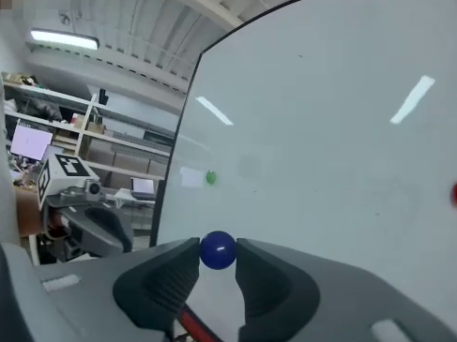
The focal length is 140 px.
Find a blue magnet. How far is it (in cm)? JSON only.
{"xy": [217, 250], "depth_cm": 8.7}
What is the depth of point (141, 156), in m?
2.940
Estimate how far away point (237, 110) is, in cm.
30.0
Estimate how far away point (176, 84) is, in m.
2.138
